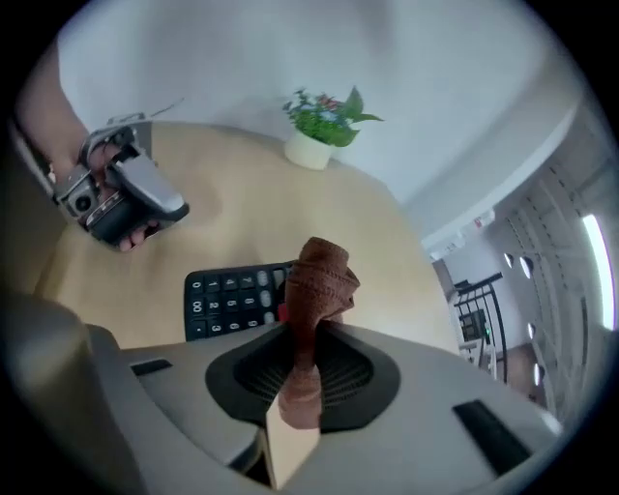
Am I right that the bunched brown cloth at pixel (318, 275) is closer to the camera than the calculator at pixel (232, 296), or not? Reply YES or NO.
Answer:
YES
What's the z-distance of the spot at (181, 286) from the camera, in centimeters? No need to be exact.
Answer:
13 cm
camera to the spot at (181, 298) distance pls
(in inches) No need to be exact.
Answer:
5 in
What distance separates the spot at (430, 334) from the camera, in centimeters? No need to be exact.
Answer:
28 cm
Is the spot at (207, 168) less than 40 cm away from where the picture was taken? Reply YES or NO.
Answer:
YES
